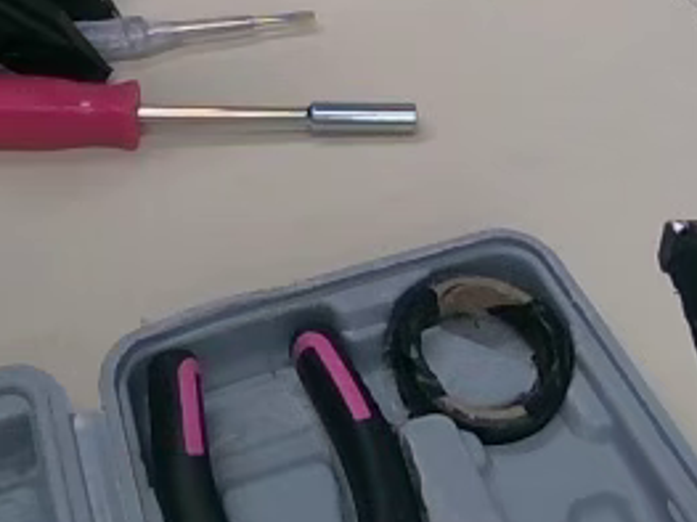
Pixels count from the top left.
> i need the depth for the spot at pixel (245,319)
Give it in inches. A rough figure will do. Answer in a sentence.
The spot at pixel (245,319) is at a depth of 10 in.
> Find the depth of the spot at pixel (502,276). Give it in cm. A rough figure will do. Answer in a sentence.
The spot at pixel (502,276) lies at roughly 27 cm from the camera.
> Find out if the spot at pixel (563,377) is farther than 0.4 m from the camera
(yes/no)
No
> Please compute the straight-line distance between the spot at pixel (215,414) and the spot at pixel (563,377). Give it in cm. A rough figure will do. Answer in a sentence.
From the spot at pixel (215,414) to the spot at pixel (563,377) it is 8 cm.
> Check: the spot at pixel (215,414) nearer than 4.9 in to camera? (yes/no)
No
